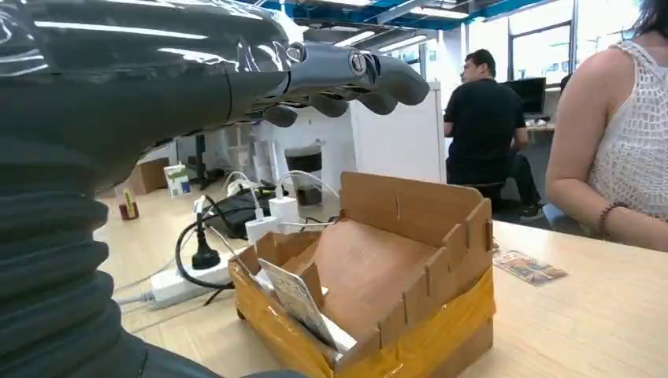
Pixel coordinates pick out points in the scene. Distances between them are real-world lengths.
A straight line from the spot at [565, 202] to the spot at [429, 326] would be 56 cm long.
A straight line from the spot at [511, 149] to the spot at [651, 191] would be 150 cm long.
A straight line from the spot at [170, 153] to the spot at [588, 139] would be 146 cm long.
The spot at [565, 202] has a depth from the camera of 65 cm.
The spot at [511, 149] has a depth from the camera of 196 cm.
